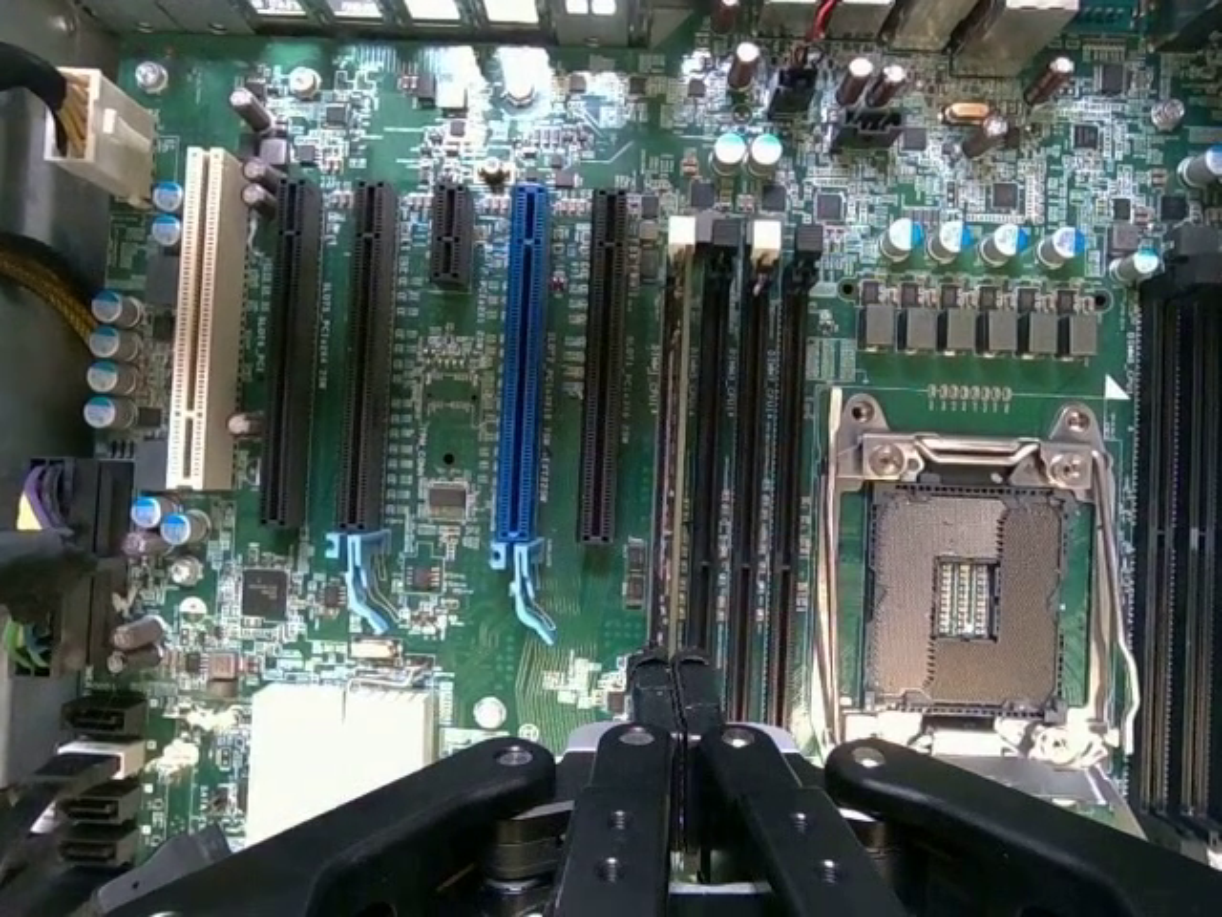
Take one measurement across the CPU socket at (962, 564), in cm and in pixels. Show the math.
Real size ≈ 7.7 cm
Edges: (816, 564), (1117, 564)
Size in pixels = 1117 - 816 = 301 px
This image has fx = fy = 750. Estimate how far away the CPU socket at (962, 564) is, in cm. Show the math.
Depth = focal length * real size / size in pixels = 750 * 7.7 / 301 = 19.2 cm
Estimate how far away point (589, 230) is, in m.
0.198
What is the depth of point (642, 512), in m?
0.195
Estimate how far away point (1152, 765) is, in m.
0.187
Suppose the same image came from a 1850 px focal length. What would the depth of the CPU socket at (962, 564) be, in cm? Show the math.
Depth = focal length * real size / size in pixels = 1850 * 7.7 / 301 = 47.3 cm
